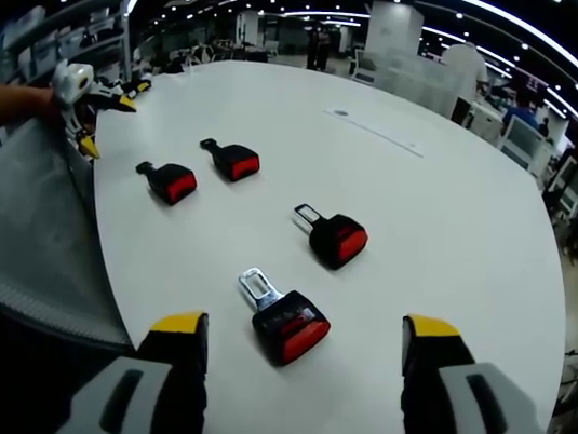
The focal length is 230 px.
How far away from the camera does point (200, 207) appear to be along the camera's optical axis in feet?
0.902

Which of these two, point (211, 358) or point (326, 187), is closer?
point (211, 358)

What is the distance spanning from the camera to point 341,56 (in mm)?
4049

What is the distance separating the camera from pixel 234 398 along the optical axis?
130 mm

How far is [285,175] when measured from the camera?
0.335 metres

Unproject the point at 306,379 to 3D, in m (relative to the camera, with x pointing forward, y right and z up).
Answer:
(0.146, 0.013, -0.128)

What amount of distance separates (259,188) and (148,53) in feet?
17.636

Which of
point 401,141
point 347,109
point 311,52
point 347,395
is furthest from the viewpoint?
point 311,52

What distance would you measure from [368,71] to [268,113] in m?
2.442

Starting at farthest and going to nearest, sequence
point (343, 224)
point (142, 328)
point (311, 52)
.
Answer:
point (311, 52), point (343, 224), point (142, 328)

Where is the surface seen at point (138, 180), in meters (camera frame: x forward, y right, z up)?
(0.310, -0.243, 0.058)

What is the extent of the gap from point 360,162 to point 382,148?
105 mm

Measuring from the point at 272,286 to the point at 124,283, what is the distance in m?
0.159

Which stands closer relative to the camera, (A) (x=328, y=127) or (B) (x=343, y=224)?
(B) (x=343, y=224)

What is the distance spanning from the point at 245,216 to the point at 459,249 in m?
0.292

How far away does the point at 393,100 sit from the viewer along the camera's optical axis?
80.8 centimetres

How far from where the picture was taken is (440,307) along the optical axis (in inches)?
7.56

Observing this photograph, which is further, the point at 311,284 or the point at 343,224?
the point at 343,224

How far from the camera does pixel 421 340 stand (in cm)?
7.4

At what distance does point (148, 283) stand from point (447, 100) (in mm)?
1287

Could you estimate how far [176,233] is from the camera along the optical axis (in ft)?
0.794

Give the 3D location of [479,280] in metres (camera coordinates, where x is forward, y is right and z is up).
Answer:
(0.214, 0.249, -0.083)

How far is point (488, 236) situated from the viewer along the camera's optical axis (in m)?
0.272
